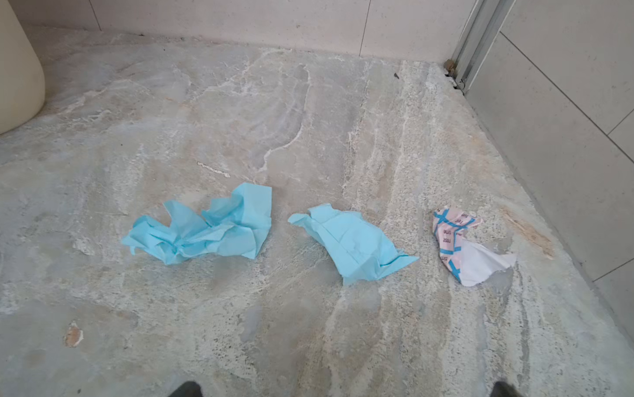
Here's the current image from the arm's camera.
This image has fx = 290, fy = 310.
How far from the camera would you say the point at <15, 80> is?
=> Maybe 23.6 cm.
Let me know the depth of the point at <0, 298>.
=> The point at <0, 298> sits about 16.0 cm away.
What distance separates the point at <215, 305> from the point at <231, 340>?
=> I get 2.2 cm.
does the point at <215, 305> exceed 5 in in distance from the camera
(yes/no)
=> Yes.
